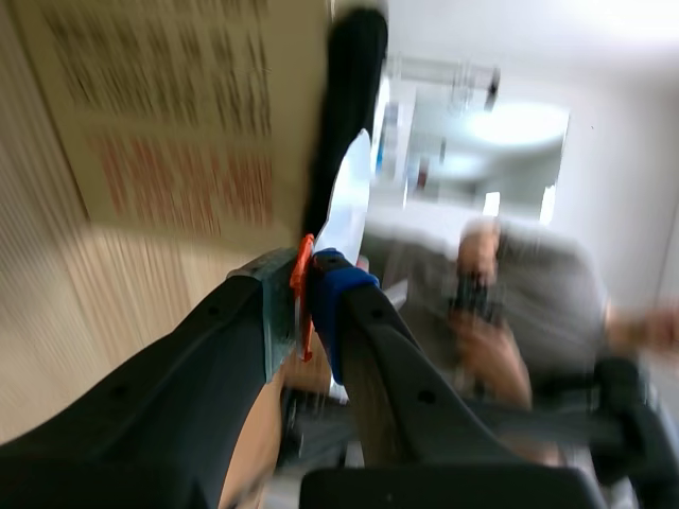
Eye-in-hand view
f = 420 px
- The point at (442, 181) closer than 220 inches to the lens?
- yep
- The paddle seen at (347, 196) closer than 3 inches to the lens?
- nope
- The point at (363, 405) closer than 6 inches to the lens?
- yep
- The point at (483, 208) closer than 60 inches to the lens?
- nope
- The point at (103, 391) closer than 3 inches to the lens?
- yep
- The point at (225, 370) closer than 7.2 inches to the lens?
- yep
